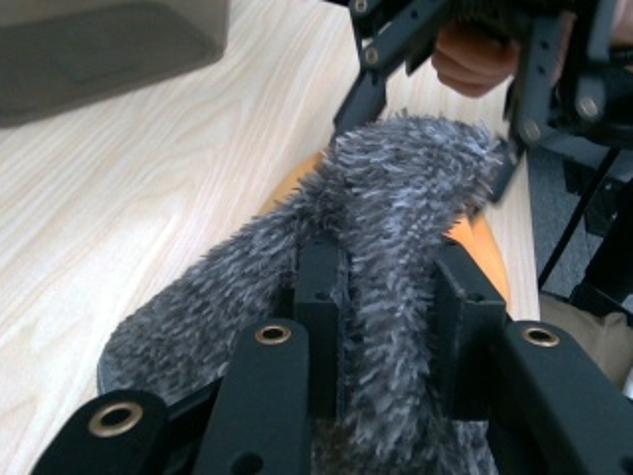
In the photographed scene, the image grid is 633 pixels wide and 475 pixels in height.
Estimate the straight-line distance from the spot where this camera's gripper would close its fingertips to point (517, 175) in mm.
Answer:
266

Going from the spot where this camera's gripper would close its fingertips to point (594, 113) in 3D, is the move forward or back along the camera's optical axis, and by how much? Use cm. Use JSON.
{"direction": "forward", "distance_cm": 3.8}

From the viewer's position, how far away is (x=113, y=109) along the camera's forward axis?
12.37 inches

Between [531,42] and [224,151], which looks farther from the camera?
[224,151]

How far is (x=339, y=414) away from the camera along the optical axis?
0.259ft

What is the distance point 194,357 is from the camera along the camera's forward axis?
0.307 ft

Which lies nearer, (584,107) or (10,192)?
(584,107)

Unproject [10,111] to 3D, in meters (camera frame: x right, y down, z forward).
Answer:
(-0.198, -0.081, 0.289)

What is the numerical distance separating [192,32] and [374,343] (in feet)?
1.066

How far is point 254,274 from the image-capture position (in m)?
0.096

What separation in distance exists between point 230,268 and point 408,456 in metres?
0.052

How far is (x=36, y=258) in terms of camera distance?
0.234m

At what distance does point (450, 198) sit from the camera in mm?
98

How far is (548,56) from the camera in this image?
156mm

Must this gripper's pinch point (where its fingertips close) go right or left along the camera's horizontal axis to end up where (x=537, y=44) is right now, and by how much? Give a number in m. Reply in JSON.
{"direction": "right", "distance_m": 0.067}

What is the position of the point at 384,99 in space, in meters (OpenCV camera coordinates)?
(0.029, -0.057, 0.177)

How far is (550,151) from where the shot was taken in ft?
4.779

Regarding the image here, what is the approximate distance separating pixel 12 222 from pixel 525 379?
0.273 m

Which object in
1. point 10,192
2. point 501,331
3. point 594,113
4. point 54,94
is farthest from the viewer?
point 54,94

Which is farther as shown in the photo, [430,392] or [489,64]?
[489,64]

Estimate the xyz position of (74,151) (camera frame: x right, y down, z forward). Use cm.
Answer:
(-15.5, -5.5, 28.4)

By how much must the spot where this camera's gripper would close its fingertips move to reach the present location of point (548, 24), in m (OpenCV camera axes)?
(0.072, -0.089, 0.045)

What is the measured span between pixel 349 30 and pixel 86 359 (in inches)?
14.92

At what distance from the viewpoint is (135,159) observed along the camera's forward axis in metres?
0.287

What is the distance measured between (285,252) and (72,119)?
0.273m

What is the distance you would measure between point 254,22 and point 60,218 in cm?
27.2

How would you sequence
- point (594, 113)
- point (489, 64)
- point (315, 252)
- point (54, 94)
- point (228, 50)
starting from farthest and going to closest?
point (228, 50), point (54, 94), point (489, 64), point (594, 113), point (315, 252)
